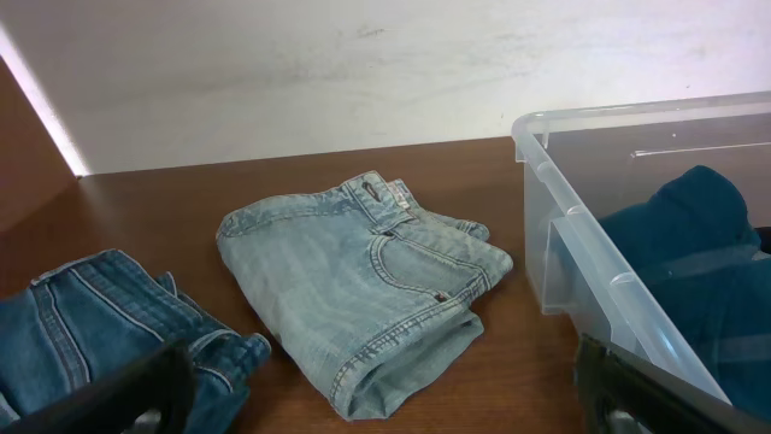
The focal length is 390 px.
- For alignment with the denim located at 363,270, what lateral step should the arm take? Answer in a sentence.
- To be in line with the denim located at 363,270, the fingertips should slide 0.020 metres left.
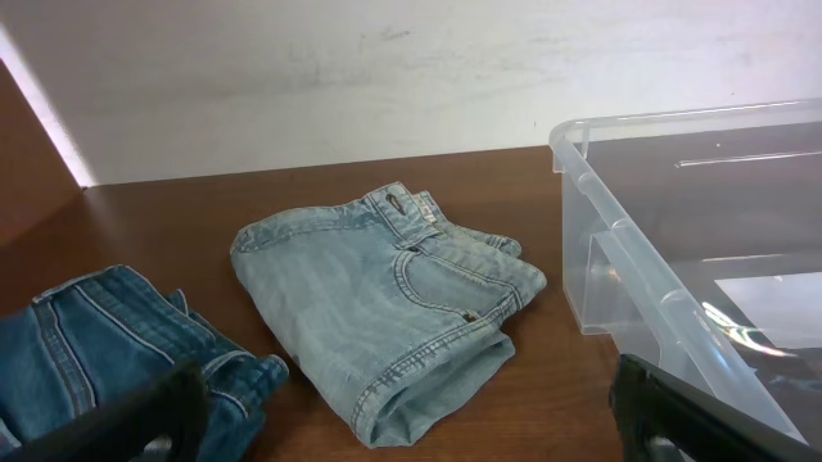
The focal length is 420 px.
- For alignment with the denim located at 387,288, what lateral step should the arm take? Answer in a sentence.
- To be in line with the denim located at 387,288, the fingertips should slide 0.020 metres left.
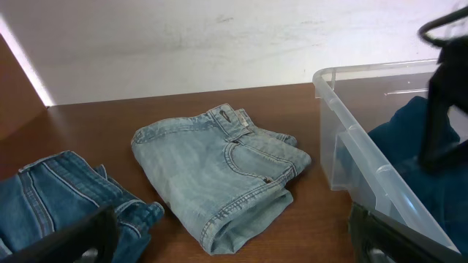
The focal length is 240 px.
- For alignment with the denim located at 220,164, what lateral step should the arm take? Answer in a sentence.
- To be in line with the denim located at 220,164, the fingertips should slide 0.020 metres left.
